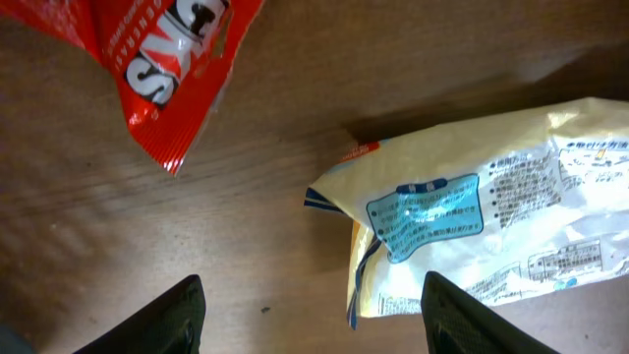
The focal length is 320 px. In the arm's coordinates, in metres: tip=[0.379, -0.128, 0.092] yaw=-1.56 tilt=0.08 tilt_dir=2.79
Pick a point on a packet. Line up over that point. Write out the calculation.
Packet: pixel (484, 201)
Going straight down, the gripper lands at: (318, 147)
Offset right in the image ≈ 0.081 m
Offset up in the image ≈ -0.011 m
Image right, in the arm's axes = (cos(yaw), sin(yaw)) = (cos(-1.56), sin(-1.56)) = (0.011, -1.000)
Image up, in the arm's axes = (-sin(yaw), cos(yaw)) = (1.000, 0.011)
Move = offset right × image right + offset up × image up = 0.081 × (0.011, -1.000) + (-0.011) × (1.000, 0.011) = (-0.010, -0.081) m
New position = tip + move = (0.379, -0.128) + (-0.010, -0.081) = (0.369, -0.209) m
Length of the move = √((-0.010)² + (-0.081)²) = 0.082 m
Lined up already (within 0.02 m)? 0.082 ≥ 0.02, so no
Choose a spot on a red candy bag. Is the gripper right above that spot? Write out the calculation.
Red candy bag: pixel (164, 42)
Going straight down, the gripper lands at: (318, 147)
Offset right in the image ≈ -0.057 m
Offset up in the image ≈ 0.061 m
Image right, in the arm's axes = (cos(yaw), sin(yaw)) = (cos(-1.56), sin(-1.56)) = (0.011, -1.000)
Image up, in the arm's axes = (-sin(yaw), cos(yaw)) = (1.000, 0.011)
Move = offset right × image right + offset up × image up = -0.057 × (0.011, -1.000) + 0.061 × (1.000, 0.011) = (0.060, 0.058) m
New position = tip + move = (0.379, -0.128) + (0.060, 0.058) = (0.439, -0.070) m
Length of the move = √(0.060² + 0.058²) = 0.083 m
Lined up (within 0.02 m)? 0.083 ≥ 0.02, so no
